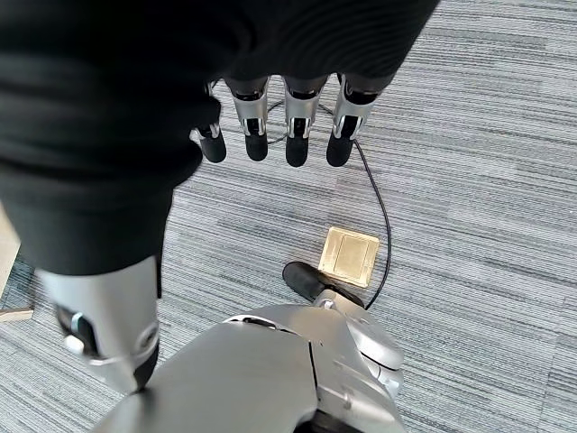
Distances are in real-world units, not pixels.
Say how far point 215,144 is from point 211,184.
=> about 0.546 m
Estimate the camera's range to point 508,152.
=> about 0.557 m
Can you tell how far point 211,184 is from the camera?
=> about 0.687 m
Could you estimate how far point 423,366 is from the camera?
=> about 0.547 m
